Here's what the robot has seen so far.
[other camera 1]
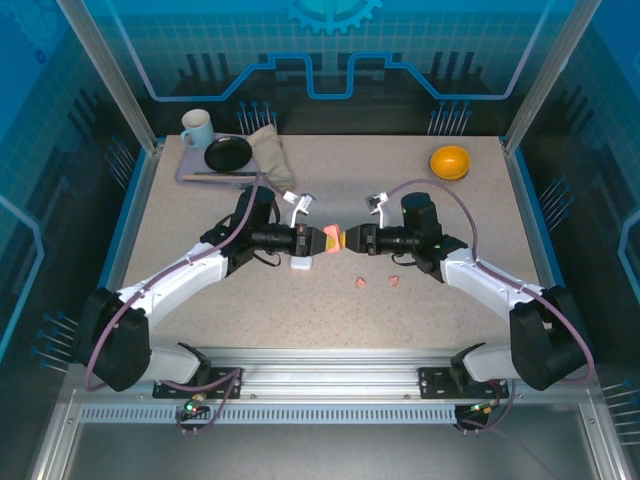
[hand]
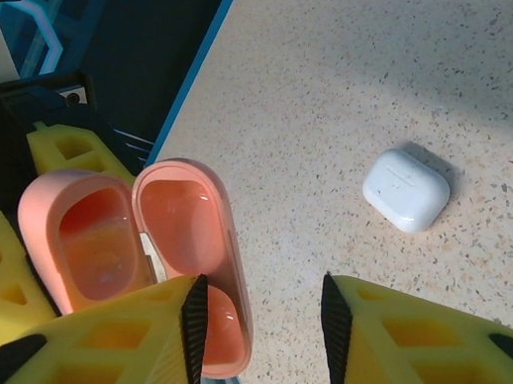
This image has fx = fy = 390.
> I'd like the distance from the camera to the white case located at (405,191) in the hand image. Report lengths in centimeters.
The white case located at (405,191) in the hand image sits about 25.3 cm away.
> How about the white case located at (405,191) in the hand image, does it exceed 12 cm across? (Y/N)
N.
